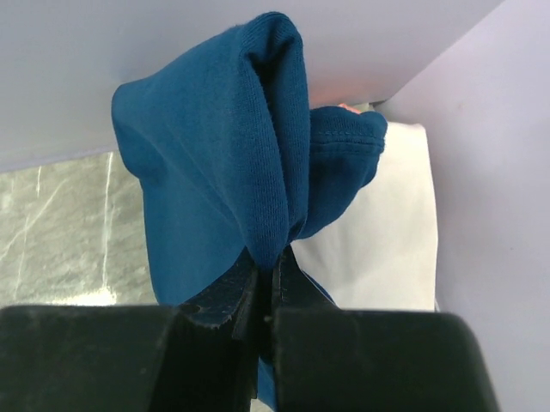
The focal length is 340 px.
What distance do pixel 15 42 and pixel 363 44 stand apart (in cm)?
25.0

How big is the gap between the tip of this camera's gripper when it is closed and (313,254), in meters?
0.172

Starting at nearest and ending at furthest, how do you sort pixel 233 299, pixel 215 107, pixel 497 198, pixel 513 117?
1. pixel 233 299
2. pixel 215 107
3. pixel 513 117
4. pixel 497 198

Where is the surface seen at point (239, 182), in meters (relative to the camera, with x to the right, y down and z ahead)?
(-0.016, -0.008, 0.124)

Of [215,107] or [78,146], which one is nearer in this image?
[215,107]

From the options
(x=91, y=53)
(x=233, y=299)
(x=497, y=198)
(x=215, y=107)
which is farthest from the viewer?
(x=497, y=198)

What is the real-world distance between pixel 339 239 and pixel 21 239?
1.014 feet

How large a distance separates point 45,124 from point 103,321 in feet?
1.000

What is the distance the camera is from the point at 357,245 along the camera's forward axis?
1.079 ft

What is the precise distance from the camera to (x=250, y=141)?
0.120 m

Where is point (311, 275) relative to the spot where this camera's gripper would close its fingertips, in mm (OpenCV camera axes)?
(33, 47, 165)

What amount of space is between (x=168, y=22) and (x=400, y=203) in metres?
0.264

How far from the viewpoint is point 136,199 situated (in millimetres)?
359

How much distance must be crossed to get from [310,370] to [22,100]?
0.940 feet

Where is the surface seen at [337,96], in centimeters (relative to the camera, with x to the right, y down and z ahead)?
(6.6, -12.9, 40.4)

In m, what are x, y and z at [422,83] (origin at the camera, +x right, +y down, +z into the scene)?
(0.169, -0.145, 0.403)

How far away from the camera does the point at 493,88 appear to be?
0.319m

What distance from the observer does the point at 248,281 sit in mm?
95

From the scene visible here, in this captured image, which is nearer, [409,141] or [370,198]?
[370,198]

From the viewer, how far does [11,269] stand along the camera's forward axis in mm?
320

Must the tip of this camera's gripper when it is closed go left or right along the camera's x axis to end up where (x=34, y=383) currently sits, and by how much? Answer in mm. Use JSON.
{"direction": "left", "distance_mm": 16}

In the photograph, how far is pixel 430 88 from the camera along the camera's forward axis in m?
0.392

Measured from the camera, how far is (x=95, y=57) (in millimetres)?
211

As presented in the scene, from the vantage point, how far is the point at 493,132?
0.330 meters

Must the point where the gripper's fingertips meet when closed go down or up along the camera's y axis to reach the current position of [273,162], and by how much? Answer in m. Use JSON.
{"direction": "up", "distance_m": 0.033}

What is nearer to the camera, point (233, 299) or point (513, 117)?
point (233, 299)
